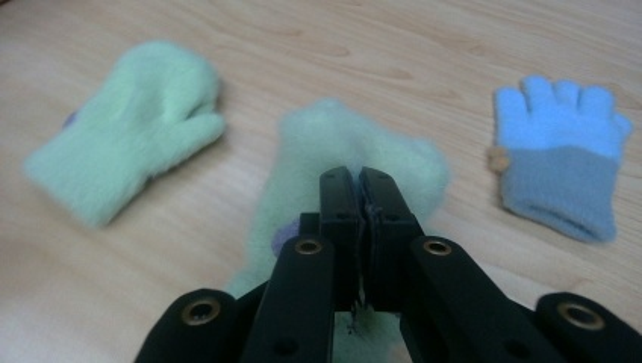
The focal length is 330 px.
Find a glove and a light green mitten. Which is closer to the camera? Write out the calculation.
Glove: pixel (562, 130), depth ~ 21.1 cm
Light green mitten: pixel (146, 123), depth ~ 18.1 cm
Compare the depths: 18.1 < 21.1
Closer to the camera: light green mitten
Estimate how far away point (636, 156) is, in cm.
21.8
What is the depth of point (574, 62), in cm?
26.4
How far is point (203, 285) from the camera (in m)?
0.159
